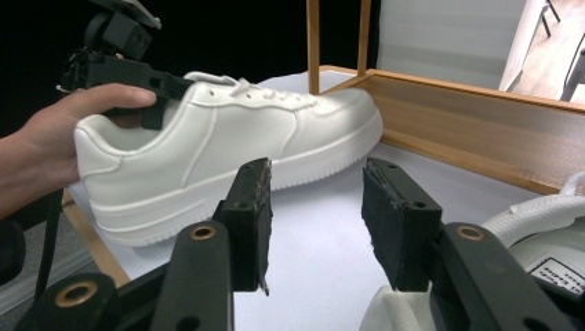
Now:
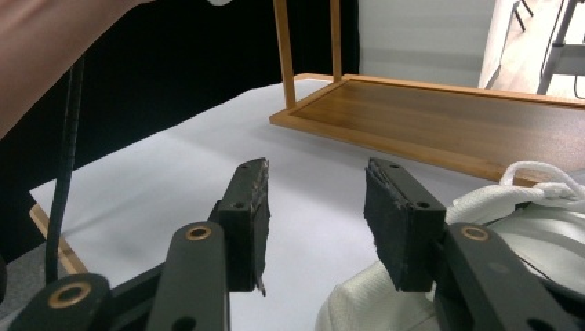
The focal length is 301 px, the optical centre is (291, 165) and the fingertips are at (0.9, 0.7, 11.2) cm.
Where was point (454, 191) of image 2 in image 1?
[486, 196]
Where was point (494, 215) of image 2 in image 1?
[551, 226]
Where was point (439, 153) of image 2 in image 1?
[468, 156]
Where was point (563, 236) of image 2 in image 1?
out of view
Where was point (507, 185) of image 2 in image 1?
[570, 195]
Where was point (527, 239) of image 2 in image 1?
[578, 252]
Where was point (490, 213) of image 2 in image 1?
[551, 223]
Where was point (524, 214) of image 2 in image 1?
[576, 226]
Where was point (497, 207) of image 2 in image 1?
[562, 218]
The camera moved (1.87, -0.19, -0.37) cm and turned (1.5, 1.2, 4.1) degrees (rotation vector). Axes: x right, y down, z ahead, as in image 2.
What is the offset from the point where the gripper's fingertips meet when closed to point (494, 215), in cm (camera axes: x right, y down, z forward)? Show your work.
Match in image 1: (551, 226)
Lens distortion: small
Without the rotation = (551, 226) rotated by (-1.5, -1.2, -4.1) degrees = (545, 215)
Disparity in x = 545 − 494 = 51 px
Pixels from centre = 545 − 291 = 254 px
Depth = (focal length × move right − pixels from centre × move ahead) / disparity = (301 × 1.87 − 254 × (-0.37)) / 51 = (562.87 − (-93.98)) / 51 = 656.85 / 51 = 12.9 cm
Right of the camera = (x − centre x) × depth / focal length = (494 − 291) × 12.9 / 301 = 8.7 cm
Down from the camera = (y − centre y) × depth / focal length = (215 − 165) × 12.9 / 301 = 2.1 cm
From the fingertips = (right, down, depth) − fingertips = (8.7, 2.1, 12.9) − (0.9, 0.7, 11.2) = (7.8, 1.4, 1.7) cm
Between the fingers? no
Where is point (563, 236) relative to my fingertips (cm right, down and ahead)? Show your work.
Match in image 1: out of view, so can't triangulate
Estimated depth ≈ 14.7 cm
Right of the camera = (x − centre x) × depth / focal length = (563 − 291) × 14.7 / 301 = 13.3 cm
Down from the camera = (y − centre y) × depth / focal length = (236 − 165) × 14.7 / 301 = 3.5 cm
From the fingertips = (right, down, depth) − fingertips = (13.3, 3.5, 14.7) − (0.9, 0.7, 11.2) = (12.4, 2.8, 3.5) cm
Between the fingers? no
